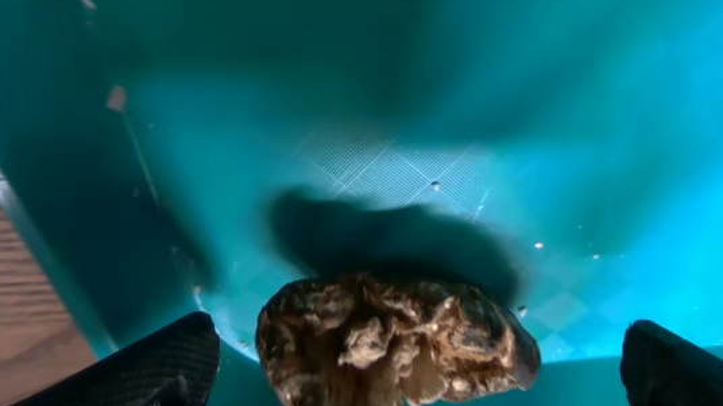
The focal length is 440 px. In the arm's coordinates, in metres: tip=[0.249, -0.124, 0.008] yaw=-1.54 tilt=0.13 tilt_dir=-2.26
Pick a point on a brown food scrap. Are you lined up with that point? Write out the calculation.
Brown food scrap: pixel (393, 341)
Spot straight below the gripper: (417, 336)
Gap right in the image: about -0.006 m
Gap up in the image: about 0.005 m
Image right, in the arm's axes = (cos(yaw), sin(yaw)) = (cos(-1.54), sin(-1.54)) = (0.031, -1.000)
Image up, in the arm's axes = (-sin(yaw), cos(yaw)) = (1.000, 0.031)
Move = gap right * image right + gap up * image up = -0.006 * (0.031, -1.000) + 0.005 * (1.000, 0.031) = (0.005, 0.006) m
Goal = tip + move = (0.249, -0.124) + (0.005, 0.006) = (0.254, -0.118) m
Distance to move = sqrt(0.005^2 + 0.006^2) = 0.008 m
Lined up (within 0.02 m)? 0.008 < 0.02, so yes
